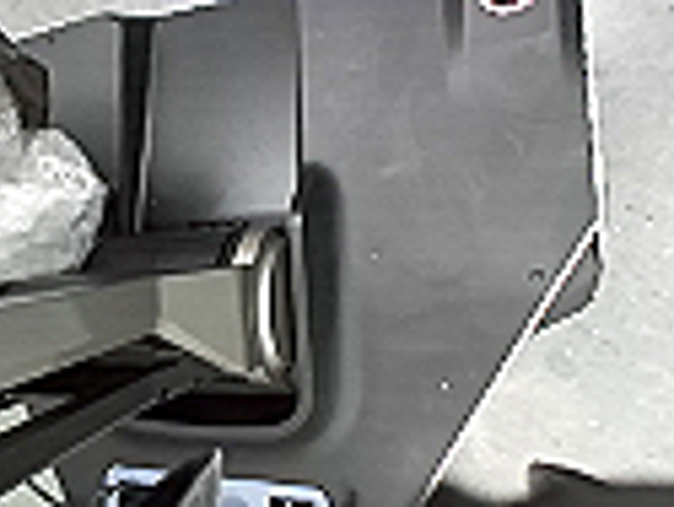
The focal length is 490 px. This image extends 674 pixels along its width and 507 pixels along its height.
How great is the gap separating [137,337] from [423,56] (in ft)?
1.023

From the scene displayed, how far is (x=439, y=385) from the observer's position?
370 millimetres

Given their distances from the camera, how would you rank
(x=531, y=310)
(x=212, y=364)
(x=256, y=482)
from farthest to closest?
1. (x=256, y=482)
2. (x=531, y=310)
3. (x=212, y=364)

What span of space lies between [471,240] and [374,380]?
131mm

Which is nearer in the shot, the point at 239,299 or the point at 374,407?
the point at 239,299

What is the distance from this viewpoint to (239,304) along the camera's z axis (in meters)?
0.309

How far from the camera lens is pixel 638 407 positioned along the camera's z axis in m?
0.624

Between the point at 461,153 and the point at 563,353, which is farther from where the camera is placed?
the point at 563,353

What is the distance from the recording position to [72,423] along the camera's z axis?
19.3 cm

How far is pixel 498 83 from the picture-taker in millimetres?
385

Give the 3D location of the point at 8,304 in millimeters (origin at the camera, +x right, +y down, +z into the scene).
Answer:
(-121, 19, 172)

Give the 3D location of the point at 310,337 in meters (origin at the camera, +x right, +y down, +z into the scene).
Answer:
(-0.021, 0.065, 0.375)

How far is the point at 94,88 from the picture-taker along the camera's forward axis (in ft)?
1.547

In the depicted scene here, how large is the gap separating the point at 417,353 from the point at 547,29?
26.4 cm

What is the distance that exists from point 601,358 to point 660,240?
161mm

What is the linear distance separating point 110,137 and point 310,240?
236 millimetres

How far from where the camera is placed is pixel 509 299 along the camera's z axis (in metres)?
0.367

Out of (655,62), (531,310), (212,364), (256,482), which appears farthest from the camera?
(655,62)

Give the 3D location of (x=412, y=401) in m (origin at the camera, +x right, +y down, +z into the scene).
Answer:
(0.057, 0.113, 0.373)

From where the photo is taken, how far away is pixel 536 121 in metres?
0.375

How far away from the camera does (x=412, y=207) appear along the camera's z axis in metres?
0.390

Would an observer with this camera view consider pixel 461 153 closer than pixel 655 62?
Yes

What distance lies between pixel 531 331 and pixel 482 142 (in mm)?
146
